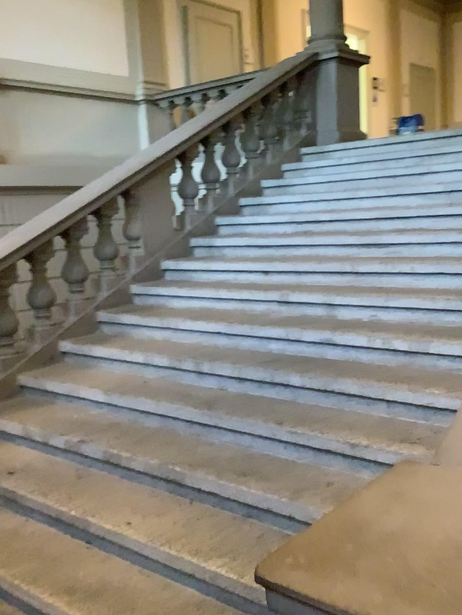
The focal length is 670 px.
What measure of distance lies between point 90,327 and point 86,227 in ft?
2.35

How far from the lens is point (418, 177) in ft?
16.3

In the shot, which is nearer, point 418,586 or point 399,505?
point 418,586

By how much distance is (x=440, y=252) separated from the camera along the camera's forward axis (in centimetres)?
401

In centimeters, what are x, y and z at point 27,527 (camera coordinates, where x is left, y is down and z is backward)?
(94, 101, -309)

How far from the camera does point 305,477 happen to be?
2.72 m

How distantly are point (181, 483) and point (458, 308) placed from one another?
1628 mm

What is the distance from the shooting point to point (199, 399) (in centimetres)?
349

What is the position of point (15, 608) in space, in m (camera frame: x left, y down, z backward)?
(0.87, 1.21, -2.70)

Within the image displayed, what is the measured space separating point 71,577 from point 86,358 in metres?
1.81

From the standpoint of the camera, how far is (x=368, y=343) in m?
3.40

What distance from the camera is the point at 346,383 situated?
3174 millimetres

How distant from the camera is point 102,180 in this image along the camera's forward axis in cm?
489

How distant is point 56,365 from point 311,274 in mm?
1764

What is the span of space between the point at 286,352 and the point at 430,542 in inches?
95.3

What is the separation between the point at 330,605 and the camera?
1.03 meters

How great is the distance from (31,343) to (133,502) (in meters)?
1.83

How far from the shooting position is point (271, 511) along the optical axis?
102 inches

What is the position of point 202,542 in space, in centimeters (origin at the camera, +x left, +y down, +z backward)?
(11, 91, -258)
